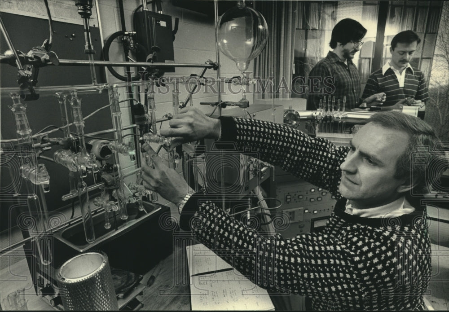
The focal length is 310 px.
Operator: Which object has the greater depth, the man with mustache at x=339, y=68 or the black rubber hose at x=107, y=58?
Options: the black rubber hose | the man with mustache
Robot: the man with mustache
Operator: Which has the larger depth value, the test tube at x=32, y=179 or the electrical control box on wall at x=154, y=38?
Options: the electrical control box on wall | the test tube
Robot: the electrical control box on wall
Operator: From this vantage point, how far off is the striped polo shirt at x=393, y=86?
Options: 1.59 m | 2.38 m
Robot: 2.38 m
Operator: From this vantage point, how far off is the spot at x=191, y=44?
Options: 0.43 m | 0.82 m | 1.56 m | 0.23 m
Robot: 1.56 m
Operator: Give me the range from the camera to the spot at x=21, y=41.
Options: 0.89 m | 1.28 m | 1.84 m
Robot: 0.89 m
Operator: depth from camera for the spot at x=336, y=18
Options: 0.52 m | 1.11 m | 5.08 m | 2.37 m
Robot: 2.37 m
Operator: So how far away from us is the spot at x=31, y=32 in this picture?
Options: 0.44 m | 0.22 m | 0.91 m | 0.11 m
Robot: 0.91 m
